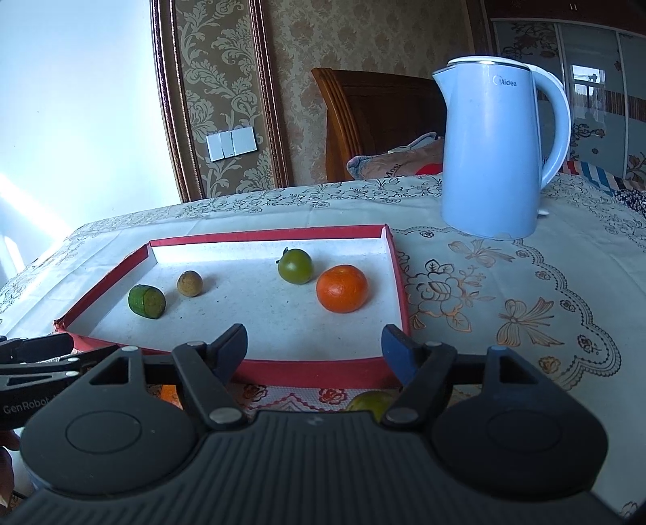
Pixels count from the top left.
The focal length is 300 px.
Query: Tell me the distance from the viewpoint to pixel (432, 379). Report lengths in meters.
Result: 0.069
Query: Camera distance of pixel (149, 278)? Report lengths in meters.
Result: 0.347
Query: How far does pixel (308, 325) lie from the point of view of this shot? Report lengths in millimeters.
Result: 241
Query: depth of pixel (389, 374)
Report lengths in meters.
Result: 0.168
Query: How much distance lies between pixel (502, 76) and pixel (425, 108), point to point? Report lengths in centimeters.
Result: 144.8
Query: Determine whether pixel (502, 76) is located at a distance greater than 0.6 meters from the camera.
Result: No
